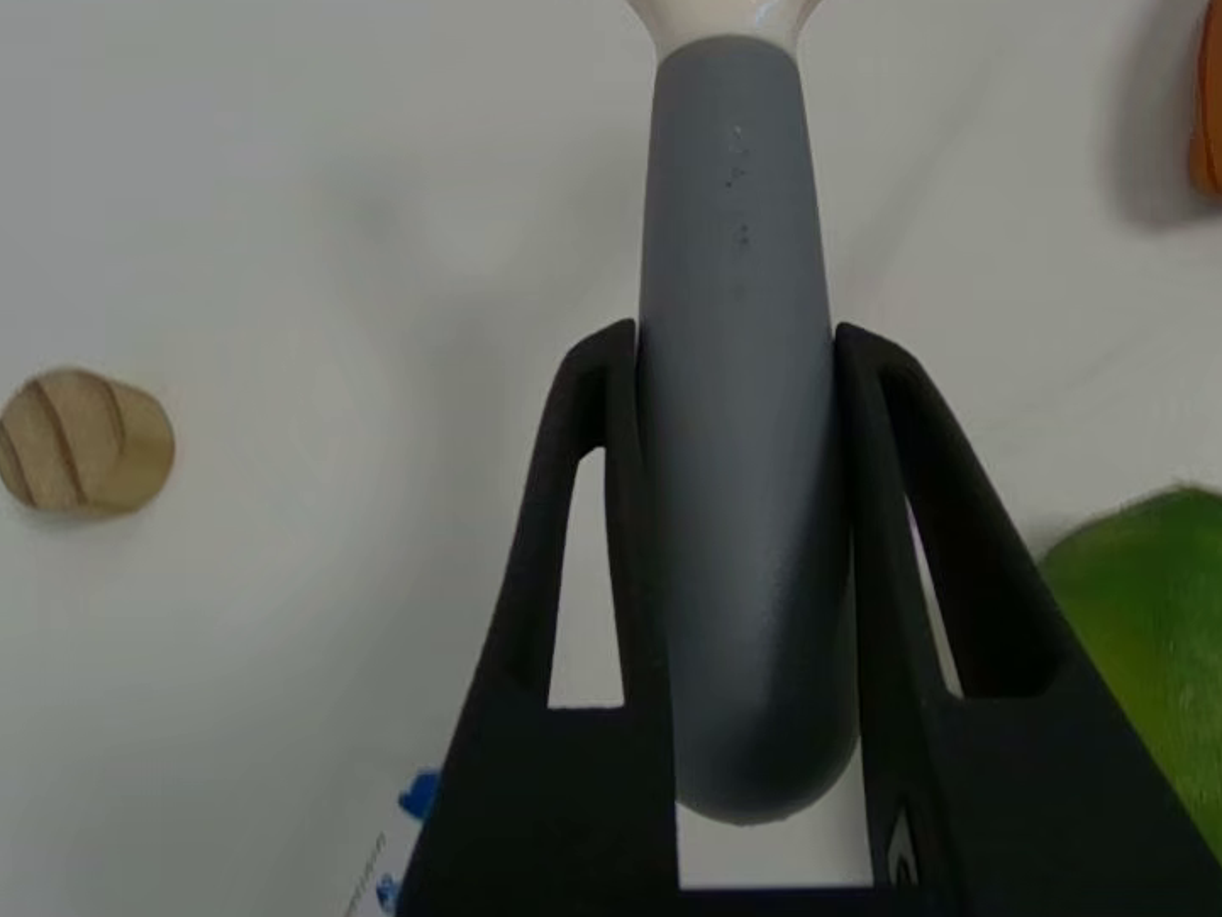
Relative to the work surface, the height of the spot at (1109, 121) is 0 mm.
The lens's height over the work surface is 242 mm.
